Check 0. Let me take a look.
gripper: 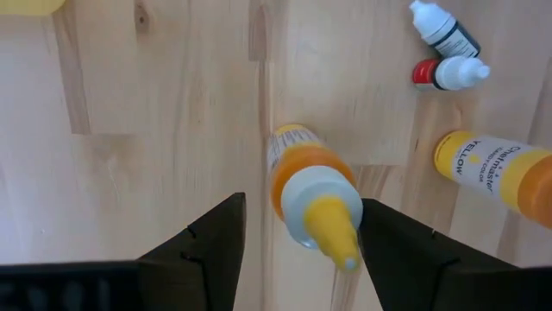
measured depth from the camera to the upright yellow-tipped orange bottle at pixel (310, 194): 90 mm
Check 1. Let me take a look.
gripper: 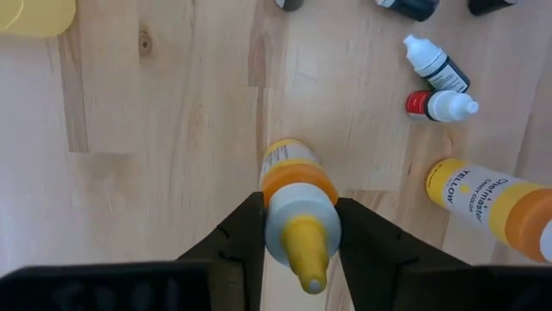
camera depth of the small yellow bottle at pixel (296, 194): 95 mm
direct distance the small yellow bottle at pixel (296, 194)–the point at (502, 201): 115 mm
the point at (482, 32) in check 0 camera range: 175 mm
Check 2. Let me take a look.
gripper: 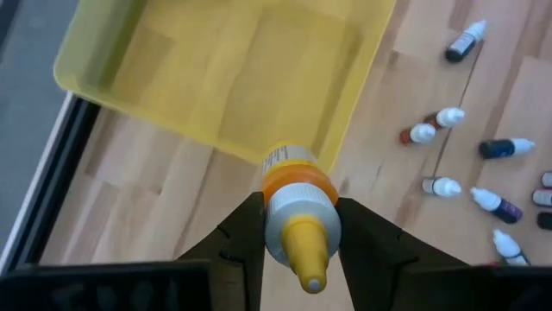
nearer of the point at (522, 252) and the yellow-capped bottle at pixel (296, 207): the yellow-capped bottle at pixel (296, 207)
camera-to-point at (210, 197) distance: 297 mm
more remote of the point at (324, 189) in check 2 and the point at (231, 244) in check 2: the point at (324, 189) in check 2
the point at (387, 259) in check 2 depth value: 67 mm
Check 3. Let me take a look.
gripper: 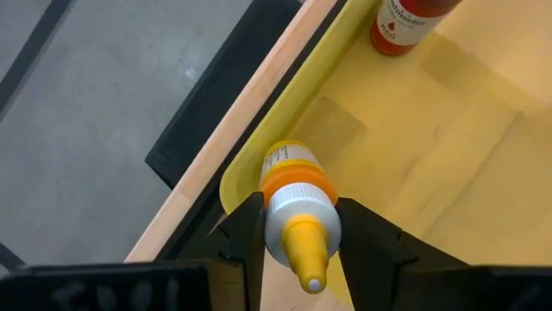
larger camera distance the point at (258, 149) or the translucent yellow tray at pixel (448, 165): the translucent yellow tray at pixel (448, 165)
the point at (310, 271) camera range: 75 mm
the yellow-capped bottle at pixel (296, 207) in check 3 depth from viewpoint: 92 mm
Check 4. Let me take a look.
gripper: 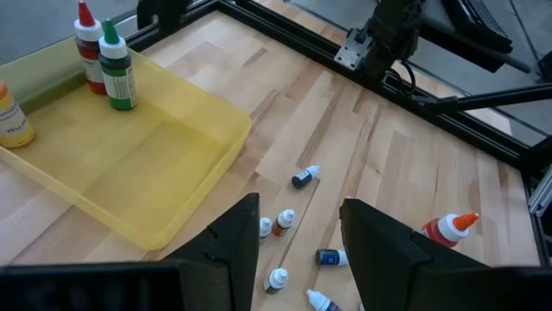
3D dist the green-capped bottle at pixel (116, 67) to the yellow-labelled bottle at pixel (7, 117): 117 mm
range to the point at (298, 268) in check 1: 77 mm
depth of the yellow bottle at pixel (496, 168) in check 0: 143 mm
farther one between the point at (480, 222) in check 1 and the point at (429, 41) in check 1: the point at (429, 41) in check 1
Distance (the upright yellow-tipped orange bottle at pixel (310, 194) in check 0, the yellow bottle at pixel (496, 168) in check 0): 115 mm
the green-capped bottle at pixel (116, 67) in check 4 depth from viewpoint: 330 mm
